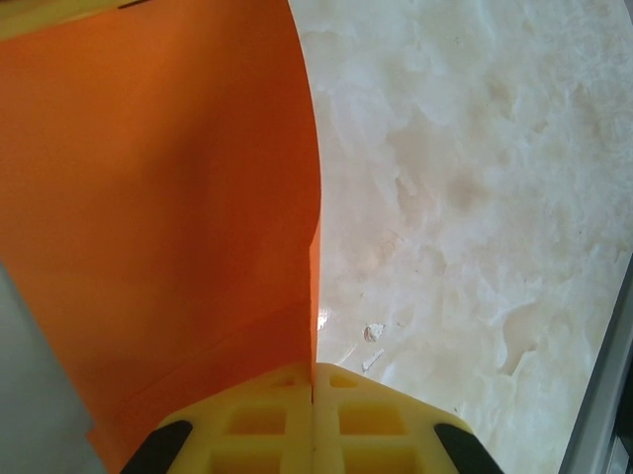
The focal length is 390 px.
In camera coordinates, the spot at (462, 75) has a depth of 19.1 centimeters.
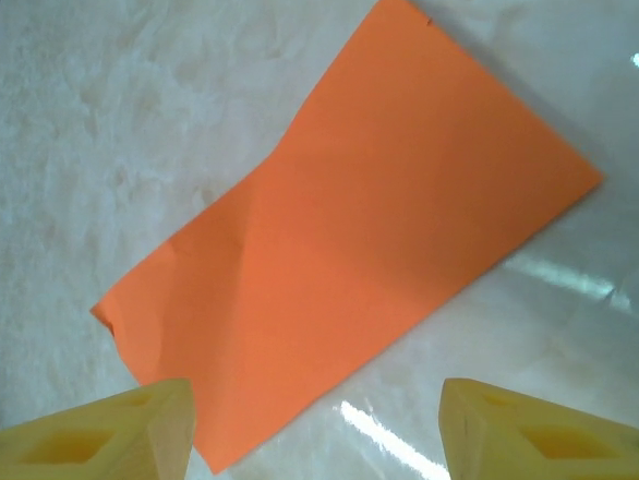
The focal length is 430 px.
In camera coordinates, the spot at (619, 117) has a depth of 11.3 centimeters.
